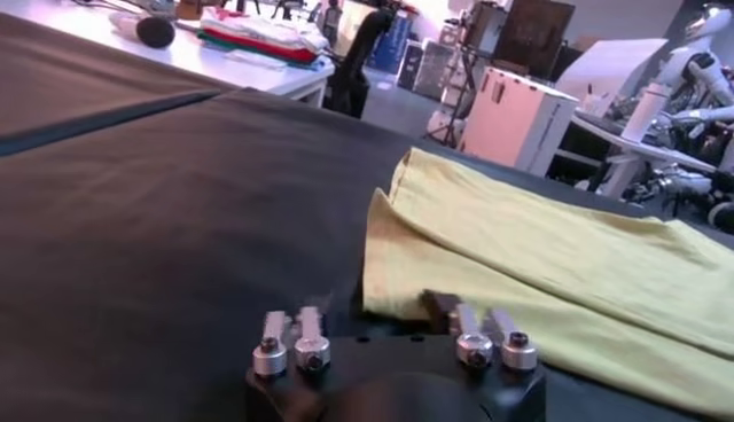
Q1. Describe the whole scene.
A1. A gripper is positioned over a table with a dark covering, next to a folded piece of cloth. Behind it is a cluttered workspace with other tables, boxes and equipment. A white humanoid robot is partly visible at the right.

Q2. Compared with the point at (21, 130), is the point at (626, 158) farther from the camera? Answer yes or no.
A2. Yes.

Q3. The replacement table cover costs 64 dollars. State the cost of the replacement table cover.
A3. 64 dollars

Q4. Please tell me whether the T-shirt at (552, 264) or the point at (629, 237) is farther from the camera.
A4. point at (629, 237)

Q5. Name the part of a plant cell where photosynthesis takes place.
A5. Photosynthesis takes place in the chloroplasts.

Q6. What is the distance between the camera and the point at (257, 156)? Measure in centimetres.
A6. 39.0

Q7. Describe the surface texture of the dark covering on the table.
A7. It looks mostly smooth and plain, with some faint creases.

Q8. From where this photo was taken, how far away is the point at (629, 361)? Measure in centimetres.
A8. 26.4

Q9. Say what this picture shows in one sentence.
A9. A gripper's view of a folded yellow cloth on a dark-covered table in a busy lab-like room.

